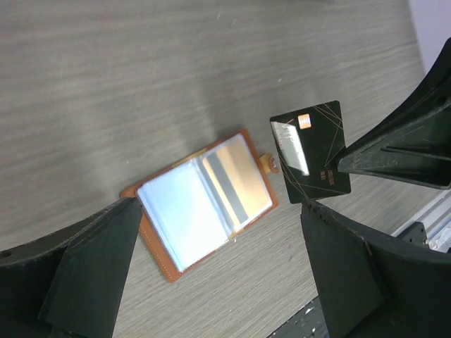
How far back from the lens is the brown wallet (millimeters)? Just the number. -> 265
